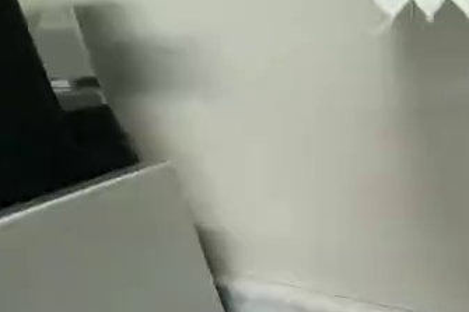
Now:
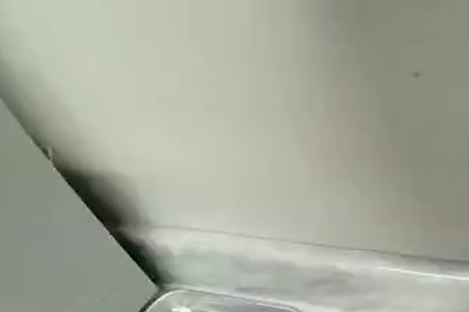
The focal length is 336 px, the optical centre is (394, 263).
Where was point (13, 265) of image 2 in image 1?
[147, 290]
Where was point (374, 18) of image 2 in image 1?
[446, 155]
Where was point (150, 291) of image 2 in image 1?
out of view
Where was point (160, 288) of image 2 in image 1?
out of view
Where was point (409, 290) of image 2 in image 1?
out of view
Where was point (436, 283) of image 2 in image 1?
out of view
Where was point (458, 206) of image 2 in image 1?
out of view
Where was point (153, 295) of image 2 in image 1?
out of view
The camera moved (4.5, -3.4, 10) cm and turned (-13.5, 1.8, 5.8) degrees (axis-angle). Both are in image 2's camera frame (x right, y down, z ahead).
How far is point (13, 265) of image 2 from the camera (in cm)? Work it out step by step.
Match in image 1: (147, 290)
Lens distortion: too large to triangulate
Estimated depth ≈ 32.6 cm
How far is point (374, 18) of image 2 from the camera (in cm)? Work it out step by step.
Match in image 1: (446, 155)
Lens distortion: small
With the camera's turn undone = (446, 155) rotated by (13.5, -1.8, -5.8) degrees = (424, 54)
Disparity in x = 424 - 374 = 50 px
Pixels from centre = 424 - 394 = 30 px
Depth = (focal length × move right - pixels from centre × move ahead) / disparity = (336 × 4.5 - 30 × 10) / 50 = (1512 - 300) / 50 = 1212 / 50 = 24.2 cm
